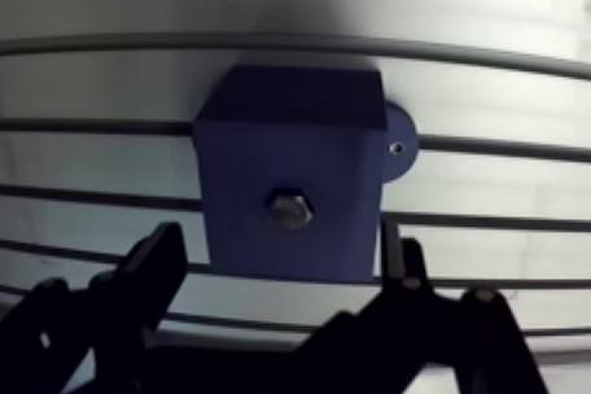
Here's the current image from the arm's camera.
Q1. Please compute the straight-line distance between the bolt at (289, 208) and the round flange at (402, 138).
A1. approx. 0.081 metres

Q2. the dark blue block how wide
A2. approx. 0.072 metres

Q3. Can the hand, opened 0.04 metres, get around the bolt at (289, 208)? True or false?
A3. true

